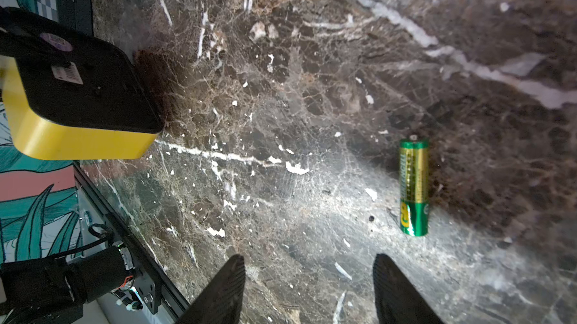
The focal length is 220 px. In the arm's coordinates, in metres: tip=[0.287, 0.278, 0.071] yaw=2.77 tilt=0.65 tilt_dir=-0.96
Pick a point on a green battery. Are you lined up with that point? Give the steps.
Green battery: at (413, 149)
Spot straight below the gripper: (355, 213)
Offset right in the image ≈ 0.035 m
Offset up in the image ≈ 0.046 m
Image right, in the arm's axes = (cos(yaw), sin(yaw)) = (cos(2.77), sin(2.77)) = (-0.932, 0.363)
Image up, in the arm's axes = (-sin(yaw), cos(yaw)) = (-0.363, -0.932)
Move = offset right × image right + offset up × image up = 0.035 × (-0.932, 0.363) + 0.046 × (-0.363, -0.932) = (-0.049, -0.030) m
Target = tip + move = (0.287, 0.278) + (-0.049, -0.030) = (0.238, 0.248) m
Distance to move = √((-0.049)² + (-0.030)²) = 0.057 m
Lined up (within 0.02 m)? 0.057 ≥ 0.02, so no
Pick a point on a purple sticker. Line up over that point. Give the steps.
Purple sticker: at (56, 42)
Spot straight below the gripper: (355, 213)
Offset right in the image ≈ -0.267 m
Offset up in the image ≈ 0.123 m
Image right, in the arm's axes = (cos(yaw), sin(yaw)) = (cos(2.77), sin(2.77)) = (-0.932, 0.363)
Image up, in the arm's axes = (-sin(yaw), cos(yaw)) = (-0.363, -0.932)
Move = offset right × image right + offset up × image up = -0.267 × (-0.932, 0.363) + 0.123 × (-0.363, -0.932) = (0.204, -0.212) m
Target = tip + move = (0.287, 0.278) + (0.204, -0.212) = (0.491, 0.066) m
Distance to move = √(0.204² + (-0.212)²) = 0.294 m
Already lined up (within 0.02 m)? 0.294 ≥ 0.02, so no
